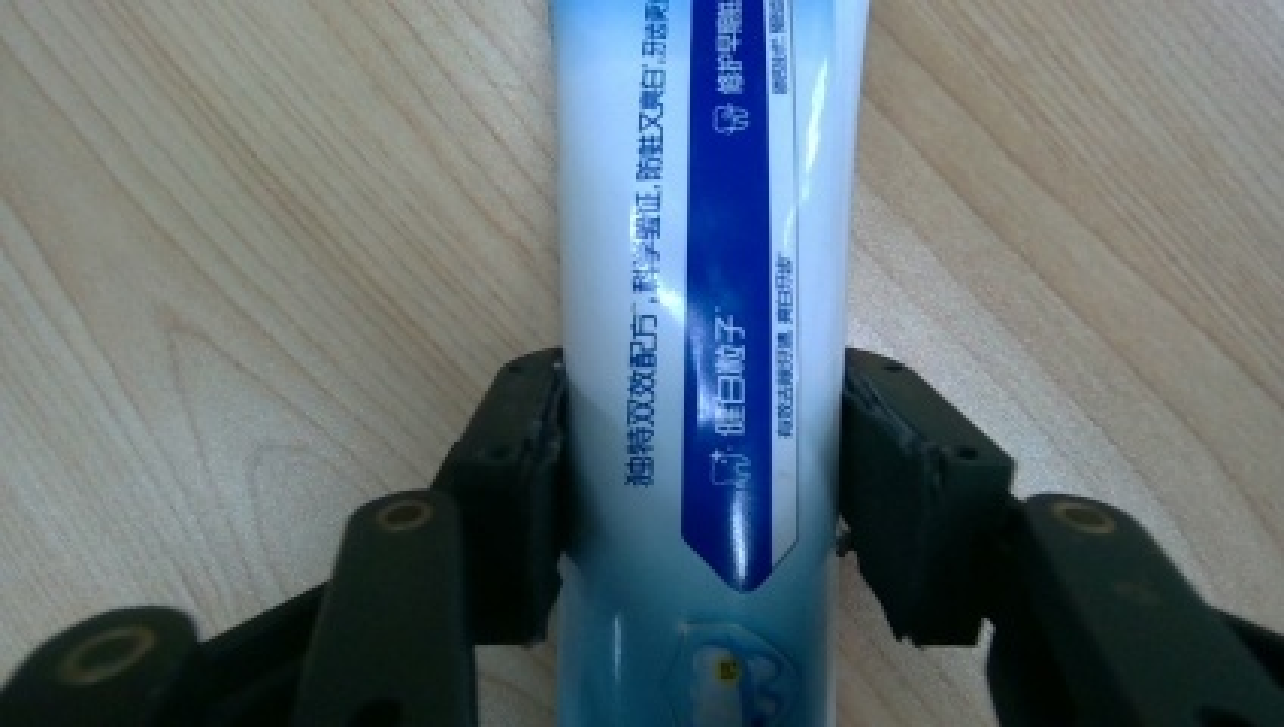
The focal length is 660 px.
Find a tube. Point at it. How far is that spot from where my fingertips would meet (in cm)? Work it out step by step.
Where the fingertips would meet: at (692, 401), depth ~ 11.2 cm
Tube: at (707, 83), depth ~ 9.2 cm
Ahead = object depth - fingertip depth = 9.2 - 11.2 = -2.0 cm
Right of the fingertips ~ 0.0 cm
Down from the fingertips ~ -4.6 cm
Straight-line distance = sqrt(ahead**2 + right**2 + down**2) = sqrt((-2.0)**2 + 0.0**2 + (-4.6)**2) = 5.0 cm
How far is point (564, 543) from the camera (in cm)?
7.9
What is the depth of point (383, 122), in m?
0.12
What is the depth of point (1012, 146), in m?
0.12
